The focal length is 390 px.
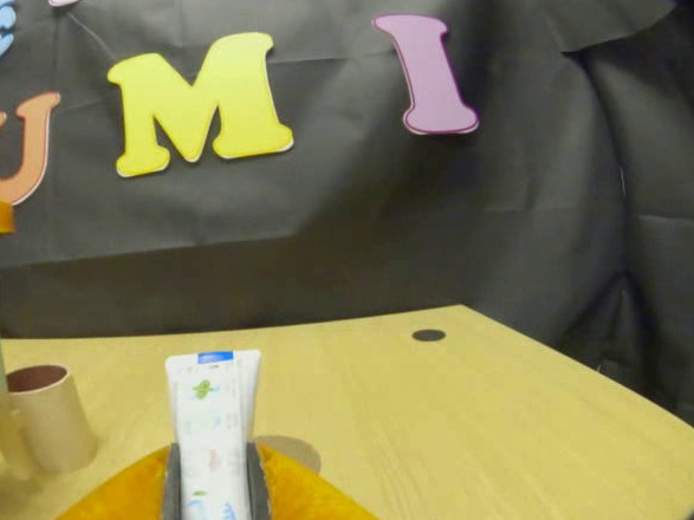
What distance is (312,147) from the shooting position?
0.660 m

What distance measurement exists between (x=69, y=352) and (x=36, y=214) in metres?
0.379

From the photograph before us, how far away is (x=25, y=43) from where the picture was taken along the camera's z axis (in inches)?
23.18

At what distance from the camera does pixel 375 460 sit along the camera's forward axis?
0.270 meters

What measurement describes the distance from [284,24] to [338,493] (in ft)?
2.822

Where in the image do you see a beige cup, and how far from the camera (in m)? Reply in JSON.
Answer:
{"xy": [46, 421], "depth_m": 0.194}

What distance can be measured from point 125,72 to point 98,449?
0.815 metres

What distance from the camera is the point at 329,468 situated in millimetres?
259

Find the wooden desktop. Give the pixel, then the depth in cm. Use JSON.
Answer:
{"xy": [467, 435], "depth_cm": 29.6}

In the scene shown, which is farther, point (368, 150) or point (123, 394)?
point (368, 150)

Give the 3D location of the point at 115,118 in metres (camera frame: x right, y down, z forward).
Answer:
(-0.455, -0.352, 0.631)

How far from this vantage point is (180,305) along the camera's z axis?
0.656m

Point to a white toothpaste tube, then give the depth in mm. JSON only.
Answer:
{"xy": [214, 435], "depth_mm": 124}

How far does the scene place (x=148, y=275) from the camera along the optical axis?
2.101 ft

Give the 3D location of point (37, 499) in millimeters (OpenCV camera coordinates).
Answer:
(-217, 216, 158)

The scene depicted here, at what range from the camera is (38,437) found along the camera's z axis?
18.7cm

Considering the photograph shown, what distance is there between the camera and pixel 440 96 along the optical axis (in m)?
0.623

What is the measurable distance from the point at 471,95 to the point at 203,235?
60.2cm

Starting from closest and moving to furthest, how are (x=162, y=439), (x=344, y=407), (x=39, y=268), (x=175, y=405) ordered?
(x=175, y=405) → (x=162, y=439) → (x=344, y=407) → (x=39, y=268)

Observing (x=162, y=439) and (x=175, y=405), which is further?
(x=162, y=439)

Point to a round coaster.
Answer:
(297, 450)
